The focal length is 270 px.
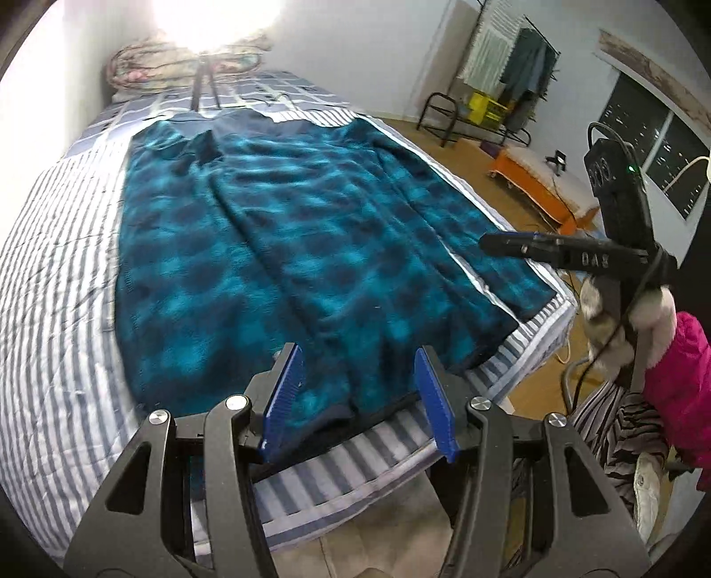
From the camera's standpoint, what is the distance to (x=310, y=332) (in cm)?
21.9

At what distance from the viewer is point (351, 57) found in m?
1.386

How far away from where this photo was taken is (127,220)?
8.85 inches

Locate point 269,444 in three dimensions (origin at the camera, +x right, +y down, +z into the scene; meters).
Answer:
(-0.025, 0.046, 0.066)

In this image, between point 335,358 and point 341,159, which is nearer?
point 335,358

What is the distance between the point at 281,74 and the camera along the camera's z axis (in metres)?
1.079

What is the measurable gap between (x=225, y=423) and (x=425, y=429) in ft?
0.600

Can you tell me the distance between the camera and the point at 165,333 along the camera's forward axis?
17.3cm

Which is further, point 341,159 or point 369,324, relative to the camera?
point 341,159

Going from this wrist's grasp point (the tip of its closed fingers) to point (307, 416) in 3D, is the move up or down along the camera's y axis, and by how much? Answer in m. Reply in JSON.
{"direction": "down", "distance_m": 0.058}

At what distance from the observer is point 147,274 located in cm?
19.6

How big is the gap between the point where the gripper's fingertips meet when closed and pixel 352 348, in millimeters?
92

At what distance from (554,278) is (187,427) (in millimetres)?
514

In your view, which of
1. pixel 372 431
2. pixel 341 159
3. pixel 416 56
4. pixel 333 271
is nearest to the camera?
pixel 372 431

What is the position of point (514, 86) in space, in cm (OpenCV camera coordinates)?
(135.3, -167.9, 158.0)

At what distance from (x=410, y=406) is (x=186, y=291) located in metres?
0.214

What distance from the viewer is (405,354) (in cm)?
22.8

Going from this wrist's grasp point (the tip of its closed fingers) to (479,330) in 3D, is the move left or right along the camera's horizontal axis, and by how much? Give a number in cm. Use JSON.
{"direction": "right", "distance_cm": 12.4}

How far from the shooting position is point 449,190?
43.0 centimetres

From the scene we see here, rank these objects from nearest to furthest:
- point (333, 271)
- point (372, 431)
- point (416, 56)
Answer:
point (372, 431) < point (333, 271) < point (416, 56)

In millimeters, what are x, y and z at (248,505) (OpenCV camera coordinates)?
(-24, 50, 42)

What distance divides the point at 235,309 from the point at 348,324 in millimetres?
97

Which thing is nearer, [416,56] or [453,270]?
[453,270]

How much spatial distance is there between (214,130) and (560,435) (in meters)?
0.611

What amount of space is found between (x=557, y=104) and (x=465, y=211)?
324.0 cm

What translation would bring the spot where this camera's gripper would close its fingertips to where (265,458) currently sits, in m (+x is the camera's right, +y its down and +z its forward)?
(-0.026, 0.015, -0.067)

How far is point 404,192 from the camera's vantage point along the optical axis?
0.399m
